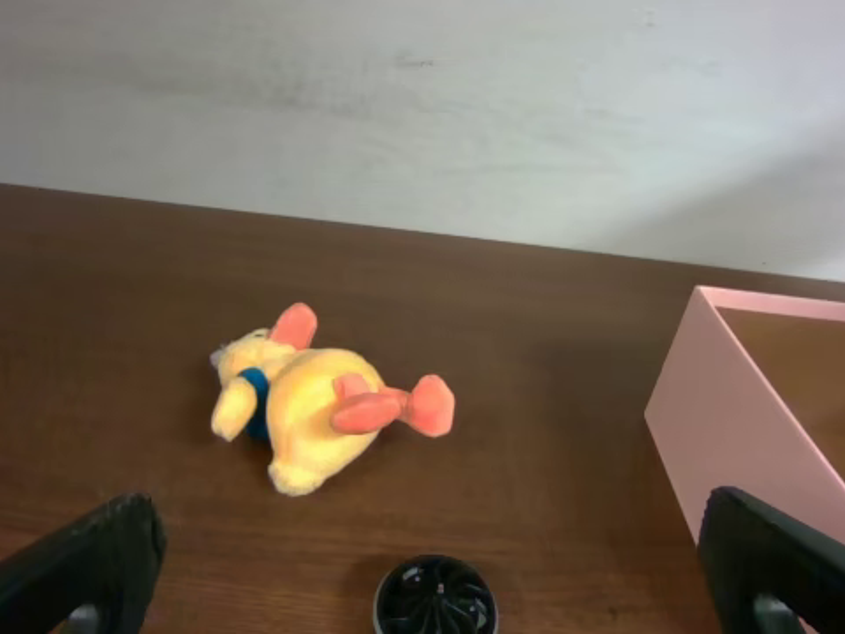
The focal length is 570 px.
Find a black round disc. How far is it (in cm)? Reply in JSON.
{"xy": [435, 599], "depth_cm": 23.9}
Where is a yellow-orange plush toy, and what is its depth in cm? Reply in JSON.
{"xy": [310, 402], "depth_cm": 29.4}
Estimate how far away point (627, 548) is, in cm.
29.9
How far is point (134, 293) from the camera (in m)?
0.459
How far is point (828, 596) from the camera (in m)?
0.066
